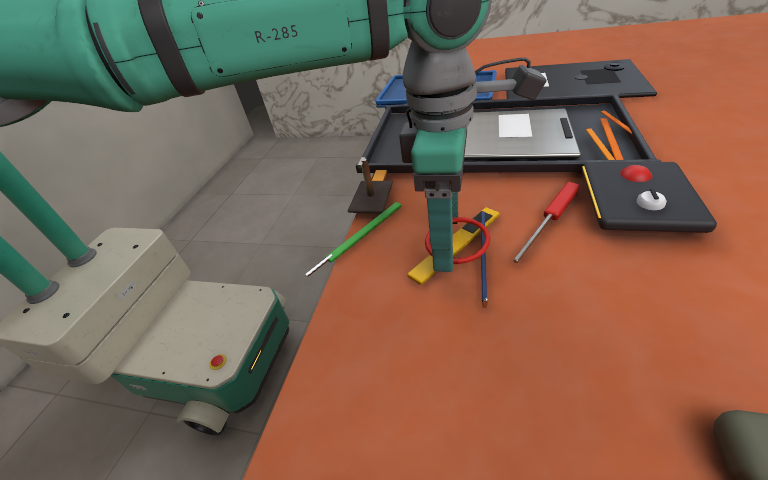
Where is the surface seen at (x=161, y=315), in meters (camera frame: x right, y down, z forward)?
(-0.719, 0.244, 1.196)

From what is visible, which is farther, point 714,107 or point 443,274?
point 714,107

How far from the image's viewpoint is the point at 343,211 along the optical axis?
185.9cm

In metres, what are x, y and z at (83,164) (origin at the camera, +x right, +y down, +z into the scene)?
(-1.278, -0.321, 1.573)

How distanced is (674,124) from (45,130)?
2004mm

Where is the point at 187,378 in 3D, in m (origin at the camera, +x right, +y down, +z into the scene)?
(-0.535, 0.377, 1.007)

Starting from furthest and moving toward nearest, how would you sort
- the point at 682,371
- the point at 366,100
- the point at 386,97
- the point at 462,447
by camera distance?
the point at 366,100 → the point at 386,97 → the point at 682,371 → the point at 462,447

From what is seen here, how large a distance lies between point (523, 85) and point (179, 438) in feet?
4.26

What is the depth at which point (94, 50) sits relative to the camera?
25.6 centimetres

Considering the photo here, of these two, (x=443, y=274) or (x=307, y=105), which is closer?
(x=443, y=274)

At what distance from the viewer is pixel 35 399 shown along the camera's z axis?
4.213ft

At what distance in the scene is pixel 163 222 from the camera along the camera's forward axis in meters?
1.98

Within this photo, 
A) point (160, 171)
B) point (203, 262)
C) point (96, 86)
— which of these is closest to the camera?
point (96, 86)

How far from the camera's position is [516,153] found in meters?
0.66

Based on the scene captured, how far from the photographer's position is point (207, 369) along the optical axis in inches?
40.12

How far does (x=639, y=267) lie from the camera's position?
17.86 inches

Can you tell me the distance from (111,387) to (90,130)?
108.2 centimetres

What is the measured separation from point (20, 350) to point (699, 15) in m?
2.82

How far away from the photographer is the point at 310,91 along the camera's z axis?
2337 millimetres

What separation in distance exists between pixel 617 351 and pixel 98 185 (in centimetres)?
199.3

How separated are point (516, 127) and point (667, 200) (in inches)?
12.34

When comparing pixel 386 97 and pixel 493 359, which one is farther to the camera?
pixel 386 97

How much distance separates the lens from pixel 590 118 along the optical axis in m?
0.74
